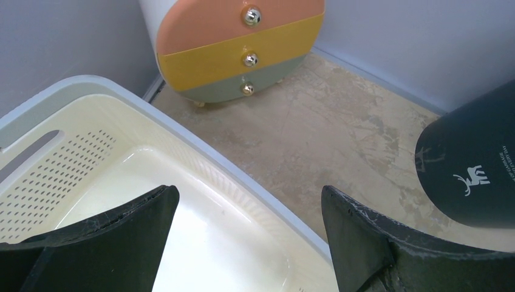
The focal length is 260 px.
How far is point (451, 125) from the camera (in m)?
0.43
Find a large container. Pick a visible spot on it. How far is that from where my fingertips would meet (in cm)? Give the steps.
Where the fingertips would meet: at (248, 191), depth ≈ 14.8 cm
Large container: at (466, 144), depth ≈ 38.8 cm
Forward = object depth − fingertip depth = 38.8 − 14.8 = 24.0 cm
Right of the fingertips ≈ 31.5 cm
Down from the fingertips ≈ -3.0 cm
Distance = √(forward² + right² + down²) = √(24.0² + 31.5² + (-3.0)²) = 39.7 cm
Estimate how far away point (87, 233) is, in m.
0.08
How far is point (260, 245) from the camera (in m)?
0.42
